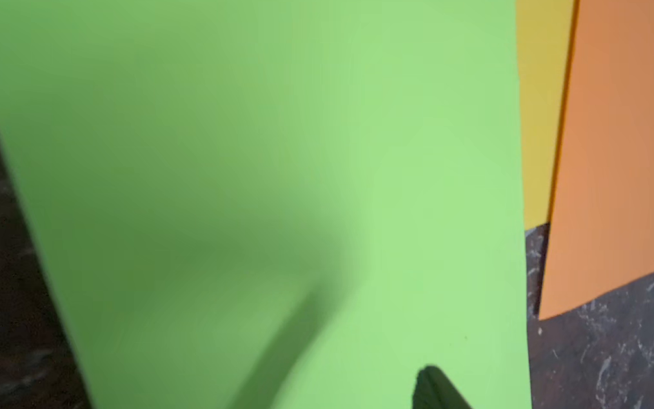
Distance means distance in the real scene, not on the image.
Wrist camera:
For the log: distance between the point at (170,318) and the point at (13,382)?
1.2 inches.
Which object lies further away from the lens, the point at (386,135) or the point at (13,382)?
The point at (386,135).
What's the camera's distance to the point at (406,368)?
5.8 inches.
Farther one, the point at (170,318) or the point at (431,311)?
The point at (431,311).
